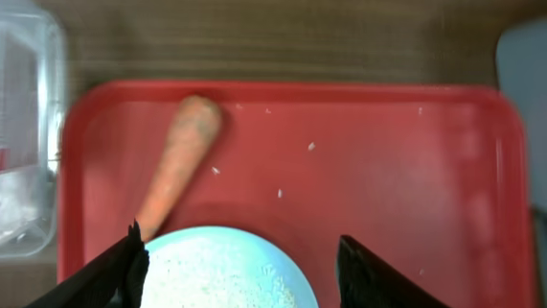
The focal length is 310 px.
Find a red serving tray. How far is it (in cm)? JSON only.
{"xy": [407, 181], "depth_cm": 28.9}
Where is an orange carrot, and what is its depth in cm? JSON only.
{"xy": [196, 121], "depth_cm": 22.7}
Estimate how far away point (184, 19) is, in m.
0.264
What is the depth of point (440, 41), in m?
0.303
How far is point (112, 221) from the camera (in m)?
0.247
